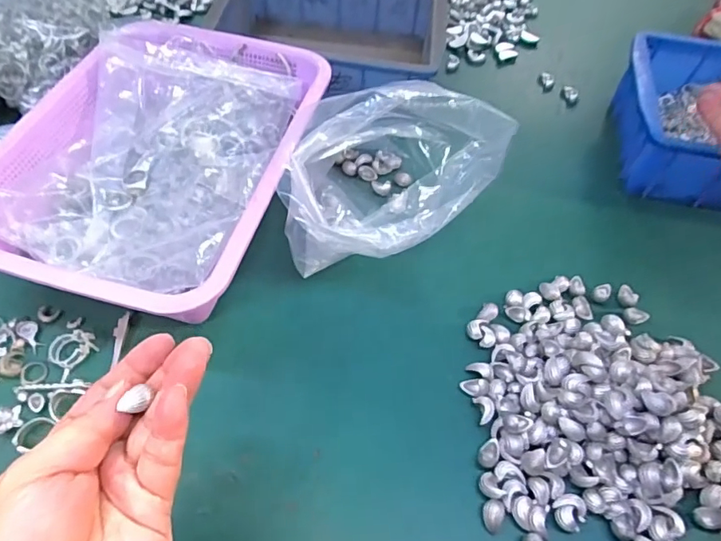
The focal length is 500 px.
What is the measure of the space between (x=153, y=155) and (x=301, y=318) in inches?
7.87

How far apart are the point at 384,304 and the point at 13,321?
0.291 metres

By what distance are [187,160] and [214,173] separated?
0.083 ft

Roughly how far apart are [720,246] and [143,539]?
18.57 inches

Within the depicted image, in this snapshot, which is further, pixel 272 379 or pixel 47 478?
pixel 272 379

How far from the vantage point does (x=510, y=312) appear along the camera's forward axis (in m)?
0.404

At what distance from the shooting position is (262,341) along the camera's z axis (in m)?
0.386

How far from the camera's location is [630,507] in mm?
326

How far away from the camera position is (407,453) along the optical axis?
13.54 inches

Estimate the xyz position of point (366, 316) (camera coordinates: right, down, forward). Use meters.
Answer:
(0.004, 0.037, 0.397)

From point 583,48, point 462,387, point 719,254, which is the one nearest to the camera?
point 462,387

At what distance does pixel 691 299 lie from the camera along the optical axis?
0.433m

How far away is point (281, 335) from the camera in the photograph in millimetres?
390

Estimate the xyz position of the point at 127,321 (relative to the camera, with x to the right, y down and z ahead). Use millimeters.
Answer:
(-181, 39, 372)

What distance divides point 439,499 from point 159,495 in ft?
0.628

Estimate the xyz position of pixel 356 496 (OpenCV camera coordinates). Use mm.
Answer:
(-3, 149, 327)

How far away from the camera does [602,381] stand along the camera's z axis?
0.356 m

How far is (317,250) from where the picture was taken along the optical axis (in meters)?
0.396

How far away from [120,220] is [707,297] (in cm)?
48.2

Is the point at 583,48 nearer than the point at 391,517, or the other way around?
the point at 391,517

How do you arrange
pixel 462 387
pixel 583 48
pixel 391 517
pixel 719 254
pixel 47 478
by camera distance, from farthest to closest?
pixel 583 48, pixel 719 254, pixel 462 387, pixel 391 517, pixel 47 478

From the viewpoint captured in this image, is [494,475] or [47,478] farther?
[494,475]

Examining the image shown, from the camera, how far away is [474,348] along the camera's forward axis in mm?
390
